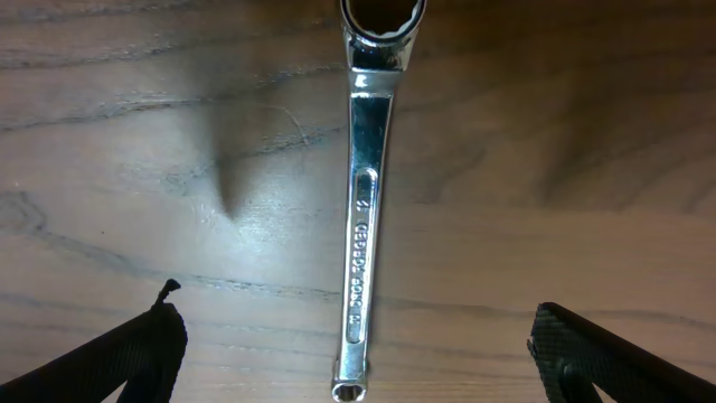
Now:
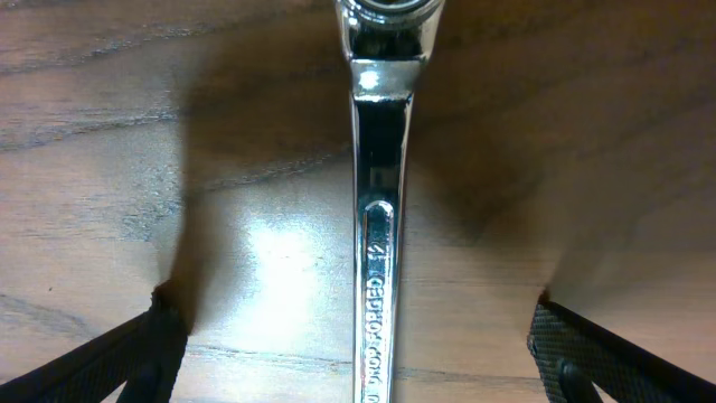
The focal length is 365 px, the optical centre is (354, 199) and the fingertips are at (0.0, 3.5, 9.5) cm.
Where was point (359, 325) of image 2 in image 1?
[347, 262]
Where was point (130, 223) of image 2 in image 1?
[172, 181]
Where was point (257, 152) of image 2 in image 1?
[275, 129]
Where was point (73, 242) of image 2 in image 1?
[125, 195]
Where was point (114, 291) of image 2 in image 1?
[155, 235]
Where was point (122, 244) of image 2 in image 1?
[164, 197]
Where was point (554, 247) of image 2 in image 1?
[493, 204]
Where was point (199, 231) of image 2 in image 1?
[226, 188]
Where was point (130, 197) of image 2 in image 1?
[173, 160]
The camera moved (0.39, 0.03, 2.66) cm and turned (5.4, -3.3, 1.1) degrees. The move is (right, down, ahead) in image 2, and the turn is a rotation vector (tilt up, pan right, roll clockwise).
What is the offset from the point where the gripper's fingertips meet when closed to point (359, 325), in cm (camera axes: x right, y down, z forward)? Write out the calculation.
In image 1: (347, 262)
Lens distortion: small
With the camera's turn undone = (347, 262) rotated by (-5.4, 3.3, -1.1) degrees = (370, 298)
Disparity in y = 298 - 325 = -27 px
Pixels from centre = 298 - 199 = 99 px
Depth = (focal length × move down - pixels from centre × move ahead) / disparity = (365 × 0.03 - 99 × 2.66) / (-27) = (10.95 - 263.34) / (-27) = -252.39 / (-27) = 9.3 cm
Right of the camera = (x - centre x) × depth / focal length = (359 - 354) × 9.3 / 365 = 0.1 cm
Down from the camera = (y - centre y) × depth / focal length = (325 - 199) × 9.3 / 365 = 3.2 cm
From the fingertips = (right, down, depth) - fingertips = (0.1, 3.2, 9.3) - (0.0, 3.5, 9.5) = (0.1, -0.3, -0.2) cm
Between the fingers? yes
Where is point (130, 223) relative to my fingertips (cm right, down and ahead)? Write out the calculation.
In image 1: (172, 181)
Lens distortion: small
With the camera's turn undone = (172, 181) rotated by (-5.4, 3.3, -1.1) degrees = (198, 219)
Disparity in x = 198 - 130 = 68 px
Pixels from centre = 198 - 354 = -156 px
Depth = (focal length × move right - pixels from centre × move ahead) / disparity = (365 × 0.39 - (-156) × 2.66) / 68 = (142.35 - (-414.96)) / 68 = 557.31 / 68 = 8.2 cm
Right of the camera = (x - centre x) × depth / focal length = (130 - 354) × 8.2 / 365 = -5.0 cm
Down from the camera = (y - centre y) × depth / focal length = (223 - 199) × 8.2 / 365 = 0.5 cm
From the fingertips = (right, down, depth) - fingertips = (-5.0, 0.5, 8.2) - (0.0, 3.5, 9.5) = (-5.0, -3.0, -1.3) cm
Between the fingers? no
